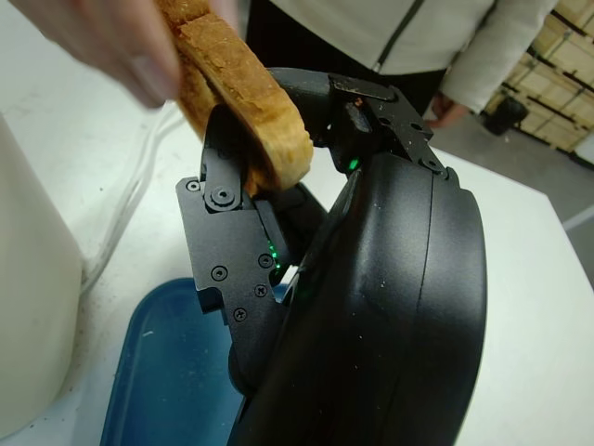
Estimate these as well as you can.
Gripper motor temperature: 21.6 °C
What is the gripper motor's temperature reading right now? 21.6 °C
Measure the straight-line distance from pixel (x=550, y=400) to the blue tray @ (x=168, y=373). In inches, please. 14.5 inches
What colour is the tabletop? White
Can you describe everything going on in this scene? A black robotic gripper is over a white table, with a piece of toasted bread between its jaws and a person's hand at the bread's other end. A blue tray and a white rounded object sit on the table below. Someone in a light zipped jacket stands on the far side, with wooden-looking shelving or crates in the background.
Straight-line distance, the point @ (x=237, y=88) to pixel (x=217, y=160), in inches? 0.9 inches
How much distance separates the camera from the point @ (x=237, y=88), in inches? 3.4 inches
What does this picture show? It shows a black robot gripper and a human hand at either end of a piece of browned bread above a white table.
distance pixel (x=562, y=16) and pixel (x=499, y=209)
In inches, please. 121.4 inches
